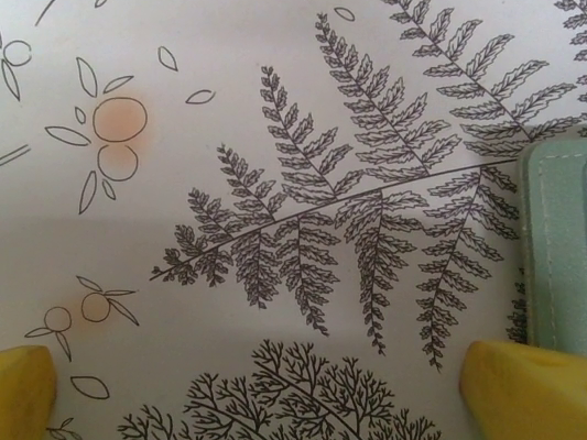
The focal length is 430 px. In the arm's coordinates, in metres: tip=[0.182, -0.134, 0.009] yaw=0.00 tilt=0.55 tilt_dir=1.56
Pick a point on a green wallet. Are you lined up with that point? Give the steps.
Green wallet: at (562, 173)
Going straight down, the gripper lands at: (267, 360)
Gap right in the image ≈ 0.064 m
Gap up in the image ≈ 0.039 m
Image right, in the arm's axes = (cos(yaw), sin(yaw)) = (cos(0.00), sin(0.00)) = (1.000, 0.000)
Image up, in the arm's axes = (-sin(yaw), cos(yaw)) = (0.000, 1.000)
Move = gap right * image right + gap up * image up = 0.064 * (1.000, 0.000) + 0.039 * (0.000, 1.000) = (0.064, 0.039) m
Goal = tip + move = (0.182, -0.134) + (0.064, 0.039) = (0.246, -0.095) m
Length of the move = sqrt(0.064^2 + 0.039^2) = 0.075 m
Lined up (within 0.02 m)? 0.075 >= 0.02, so no
